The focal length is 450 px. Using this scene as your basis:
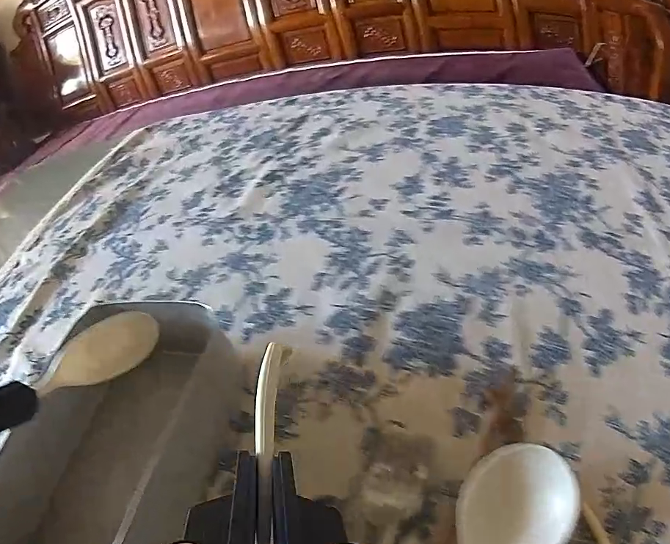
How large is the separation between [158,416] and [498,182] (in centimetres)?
34.1

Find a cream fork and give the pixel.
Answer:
[266, 375]

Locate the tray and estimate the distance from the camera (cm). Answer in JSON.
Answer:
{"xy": [61, 493], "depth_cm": 23.0}

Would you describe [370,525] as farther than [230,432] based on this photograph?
No

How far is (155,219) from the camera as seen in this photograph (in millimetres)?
470

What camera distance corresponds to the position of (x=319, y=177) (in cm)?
45.5

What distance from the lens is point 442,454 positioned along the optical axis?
0.216 m

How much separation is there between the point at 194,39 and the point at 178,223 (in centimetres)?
113.3

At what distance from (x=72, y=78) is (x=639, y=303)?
6.253ft

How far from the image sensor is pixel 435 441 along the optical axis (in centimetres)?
22.3

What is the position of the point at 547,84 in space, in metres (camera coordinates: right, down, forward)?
(0.456, -0.411, 0.829)

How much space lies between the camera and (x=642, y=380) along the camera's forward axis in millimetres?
221

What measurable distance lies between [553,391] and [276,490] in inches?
7.65

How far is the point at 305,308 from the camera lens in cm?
31.7

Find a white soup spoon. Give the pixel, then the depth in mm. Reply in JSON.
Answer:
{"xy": [516, 515], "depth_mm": 172}

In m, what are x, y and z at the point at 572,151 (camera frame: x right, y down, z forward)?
(0.248, -0.134, 0.415)

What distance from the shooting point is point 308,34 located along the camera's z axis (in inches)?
46.83

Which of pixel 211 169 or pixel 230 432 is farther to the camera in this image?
pixel 211 169

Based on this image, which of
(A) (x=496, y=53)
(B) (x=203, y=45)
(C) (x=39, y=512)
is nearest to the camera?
(C) (x=39, y=512)

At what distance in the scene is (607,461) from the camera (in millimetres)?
192
